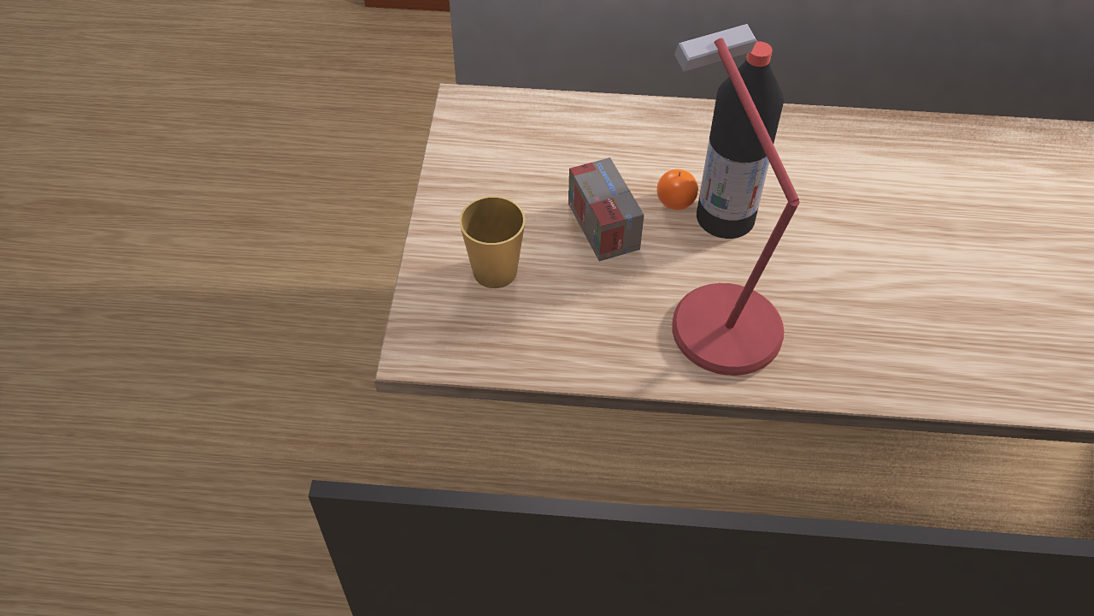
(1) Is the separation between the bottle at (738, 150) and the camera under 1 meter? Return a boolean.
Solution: false
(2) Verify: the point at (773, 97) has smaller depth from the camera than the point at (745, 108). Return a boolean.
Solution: false
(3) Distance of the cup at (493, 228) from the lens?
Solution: 1.48 meters
